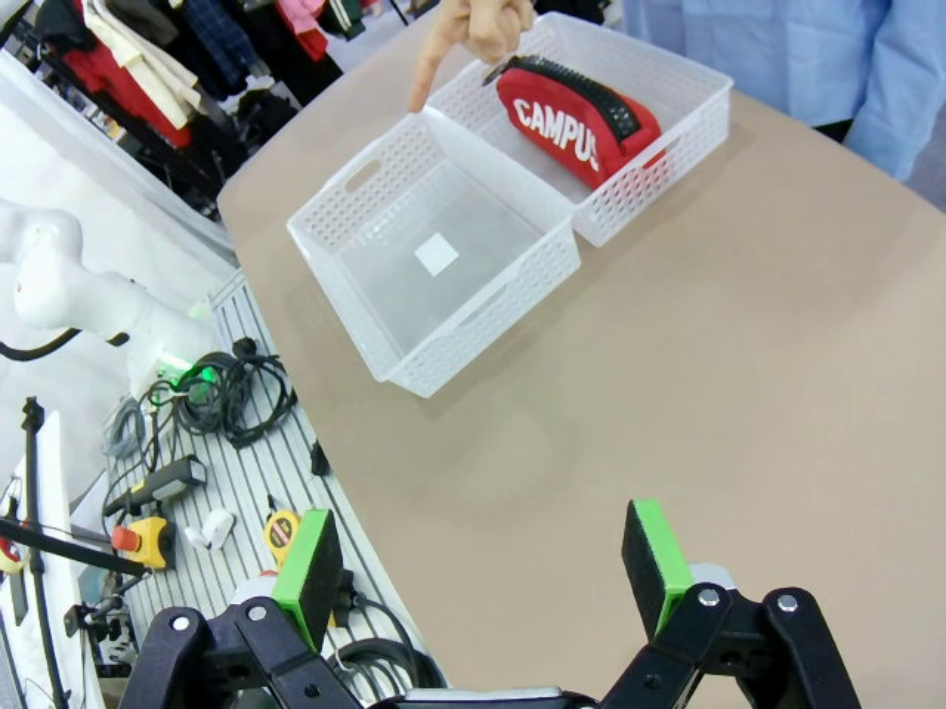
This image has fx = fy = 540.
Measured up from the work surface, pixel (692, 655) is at 30.5 cm.
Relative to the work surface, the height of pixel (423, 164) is 1.5 cm.
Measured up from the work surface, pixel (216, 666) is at 32.9 cm.
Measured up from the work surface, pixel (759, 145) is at 0.0 cm.
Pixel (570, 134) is 4.6 cm above the work surface.
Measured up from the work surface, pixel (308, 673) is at 33.1 cm.
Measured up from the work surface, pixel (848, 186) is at 0.0 cm.
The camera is 40.1 cm above the work surface.
